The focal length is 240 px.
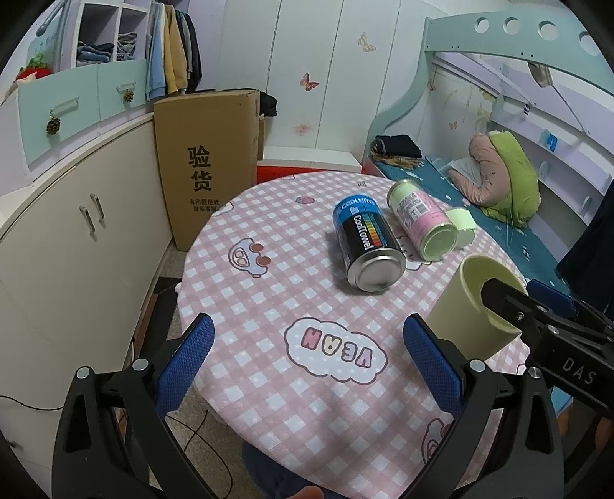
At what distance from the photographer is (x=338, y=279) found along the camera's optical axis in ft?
0.90

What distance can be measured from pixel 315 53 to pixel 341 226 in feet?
5.13

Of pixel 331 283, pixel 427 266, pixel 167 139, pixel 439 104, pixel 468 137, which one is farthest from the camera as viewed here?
pixel 468 137

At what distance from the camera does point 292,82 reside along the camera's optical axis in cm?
131.2

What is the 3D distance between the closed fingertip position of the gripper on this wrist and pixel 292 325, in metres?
0.10

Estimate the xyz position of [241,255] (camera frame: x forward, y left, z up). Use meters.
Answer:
(0.284, 0.081, -0.007)

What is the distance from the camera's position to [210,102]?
753mm

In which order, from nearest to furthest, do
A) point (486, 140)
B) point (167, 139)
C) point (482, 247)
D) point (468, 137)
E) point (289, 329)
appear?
point (289, 329) → point (482, 247) → point (167, 139) → point (486, 140) → point (468, 137)

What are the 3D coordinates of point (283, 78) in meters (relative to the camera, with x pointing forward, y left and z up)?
(1.285, 0.159, 1.151)

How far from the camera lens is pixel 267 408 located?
0.508 ft

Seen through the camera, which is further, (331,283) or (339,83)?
(339,83)

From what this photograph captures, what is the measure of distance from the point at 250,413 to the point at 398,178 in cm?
145.4

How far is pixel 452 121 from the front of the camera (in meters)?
1.50

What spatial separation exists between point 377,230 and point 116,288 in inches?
35.52

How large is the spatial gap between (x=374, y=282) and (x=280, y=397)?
0.15 m

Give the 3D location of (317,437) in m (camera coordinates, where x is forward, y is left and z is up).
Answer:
(0.140, -0.008, -0.144)

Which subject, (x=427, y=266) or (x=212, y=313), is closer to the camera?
(x=212, y=313)

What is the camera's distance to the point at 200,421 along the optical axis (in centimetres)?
63.8

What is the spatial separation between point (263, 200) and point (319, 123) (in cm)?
142.2

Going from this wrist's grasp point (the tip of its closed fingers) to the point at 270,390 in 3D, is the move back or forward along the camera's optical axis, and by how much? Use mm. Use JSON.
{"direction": "forward", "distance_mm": 38}

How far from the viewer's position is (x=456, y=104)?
1393 mm

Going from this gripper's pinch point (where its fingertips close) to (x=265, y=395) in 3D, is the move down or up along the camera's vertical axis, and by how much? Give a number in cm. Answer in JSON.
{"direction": "down", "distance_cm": 8.2}

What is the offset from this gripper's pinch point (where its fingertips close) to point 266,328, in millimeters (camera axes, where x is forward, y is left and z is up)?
(83, 38, -40)

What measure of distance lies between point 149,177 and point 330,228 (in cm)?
95.1

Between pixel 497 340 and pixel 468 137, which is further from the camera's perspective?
pixel 468 137

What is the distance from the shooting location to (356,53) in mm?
1176

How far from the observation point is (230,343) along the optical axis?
0.20 metres
